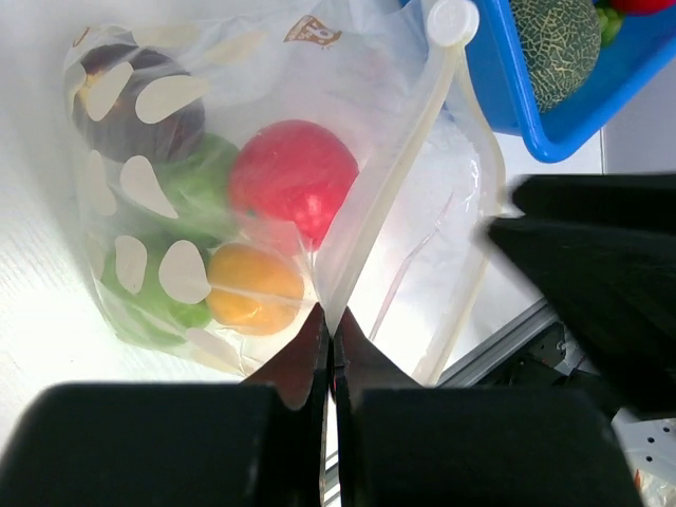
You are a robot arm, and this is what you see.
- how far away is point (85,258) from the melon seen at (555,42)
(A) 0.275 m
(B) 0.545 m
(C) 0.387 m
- (C) 0.387 m
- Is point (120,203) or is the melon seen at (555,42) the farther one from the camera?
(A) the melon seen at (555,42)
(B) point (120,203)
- (A) the melon seen at (555,42)
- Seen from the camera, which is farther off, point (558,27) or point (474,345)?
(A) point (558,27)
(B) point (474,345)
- (B) point (474,345)
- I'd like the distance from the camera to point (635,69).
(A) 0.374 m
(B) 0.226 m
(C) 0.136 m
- (A) 0.374 m
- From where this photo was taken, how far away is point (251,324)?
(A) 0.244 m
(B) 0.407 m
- (A) 0.244 m
